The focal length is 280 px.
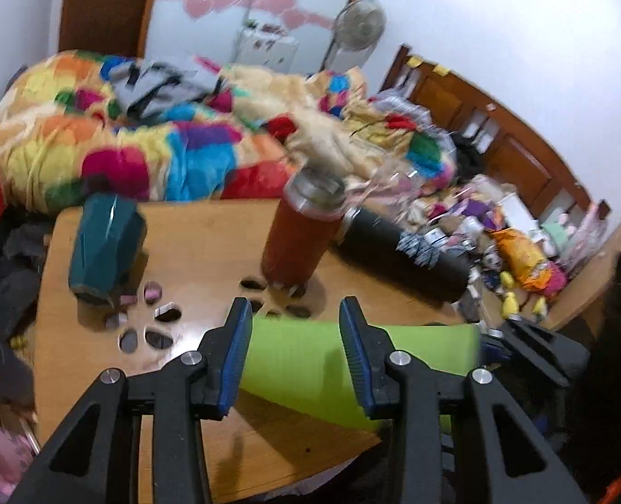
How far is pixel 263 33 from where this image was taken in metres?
1.31

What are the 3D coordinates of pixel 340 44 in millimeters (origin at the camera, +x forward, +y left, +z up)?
(1471, -215, 1356)

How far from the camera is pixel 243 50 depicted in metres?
1.33

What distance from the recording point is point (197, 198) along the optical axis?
0.50m

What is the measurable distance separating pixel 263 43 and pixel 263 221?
61.73 inches

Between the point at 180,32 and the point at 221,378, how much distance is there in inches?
86.86

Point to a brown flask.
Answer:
(302, 232)

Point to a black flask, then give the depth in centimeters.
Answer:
(406,250), 33.8 centimeters

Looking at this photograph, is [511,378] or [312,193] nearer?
[511,378]

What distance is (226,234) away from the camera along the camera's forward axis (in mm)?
328

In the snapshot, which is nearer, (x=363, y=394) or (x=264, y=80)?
(x=363, y=394)

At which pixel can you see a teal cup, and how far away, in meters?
(106, 250), 0.189 meters

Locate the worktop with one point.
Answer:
[188, 241]

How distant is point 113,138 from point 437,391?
57.2 centimetres

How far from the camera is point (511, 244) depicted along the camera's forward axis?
2.400ft

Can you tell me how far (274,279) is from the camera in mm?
296

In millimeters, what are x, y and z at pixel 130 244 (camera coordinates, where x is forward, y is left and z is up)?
(216, 162, 5)

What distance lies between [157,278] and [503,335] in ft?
1.01

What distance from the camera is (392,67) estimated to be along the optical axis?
143.3 centimetres

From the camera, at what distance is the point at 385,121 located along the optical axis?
0.83 metres

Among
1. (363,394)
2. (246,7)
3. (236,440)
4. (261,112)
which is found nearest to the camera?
(363,394)
